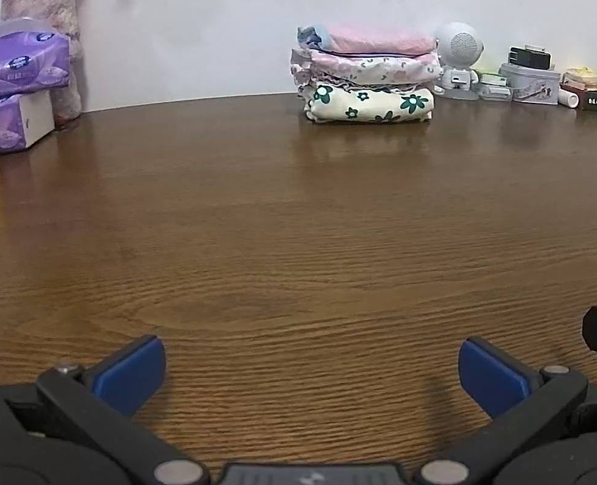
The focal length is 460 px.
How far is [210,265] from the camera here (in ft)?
0.845

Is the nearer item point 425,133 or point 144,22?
point 425,133

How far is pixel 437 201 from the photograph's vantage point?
331 millimetres

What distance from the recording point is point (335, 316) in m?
0.216

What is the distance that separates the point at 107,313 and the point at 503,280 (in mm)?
214

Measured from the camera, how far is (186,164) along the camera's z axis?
0.416m

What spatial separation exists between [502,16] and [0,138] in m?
0.850

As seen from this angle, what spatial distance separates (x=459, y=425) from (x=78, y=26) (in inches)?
28.68

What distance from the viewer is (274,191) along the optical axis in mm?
353

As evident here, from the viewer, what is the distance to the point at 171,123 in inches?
22.15

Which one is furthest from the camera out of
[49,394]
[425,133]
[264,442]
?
[425,133]

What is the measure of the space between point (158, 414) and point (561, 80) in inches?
36.68

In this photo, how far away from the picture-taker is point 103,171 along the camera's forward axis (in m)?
0.411

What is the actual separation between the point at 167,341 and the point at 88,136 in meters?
0.437

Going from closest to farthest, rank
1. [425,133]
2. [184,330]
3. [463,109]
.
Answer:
[184,330] < [425,133] < [463,109]

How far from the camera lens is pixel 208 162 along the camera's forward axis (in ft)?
1.378

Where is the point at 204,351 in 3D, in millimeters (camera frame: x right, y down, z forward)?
(-42, 48, 194)

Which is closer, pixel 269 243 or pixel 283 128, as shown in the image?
pixel 269 243

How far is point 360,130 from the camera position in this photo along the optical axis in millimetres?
506

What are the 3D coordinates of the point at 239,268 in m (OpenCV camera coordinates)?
(-0.034, 0.015, 0.255)

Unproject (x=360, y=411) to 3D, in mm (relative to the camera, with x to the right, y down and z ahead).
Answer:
(23, 64, 164)

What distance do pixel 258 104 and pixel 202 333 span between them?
502mm

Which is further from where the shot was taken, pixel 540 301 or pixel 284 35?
pixel 284 35
